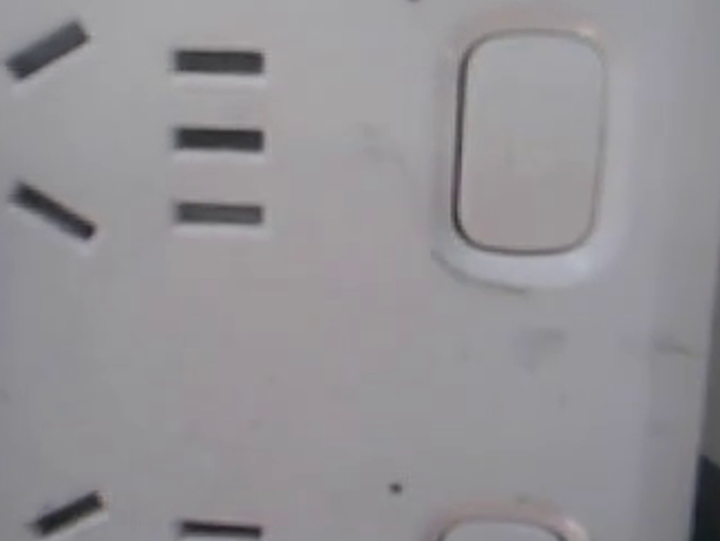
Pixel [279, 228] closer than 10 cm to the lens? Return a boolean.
true
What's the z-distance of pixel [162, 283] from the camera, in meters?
0.082
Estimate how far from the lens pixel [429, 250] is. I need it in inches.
3.2
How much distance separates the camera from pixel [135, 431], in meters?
0.086
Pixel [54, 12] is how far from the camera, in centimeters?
7.7
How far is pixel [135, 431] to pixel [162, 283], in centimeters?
1.2
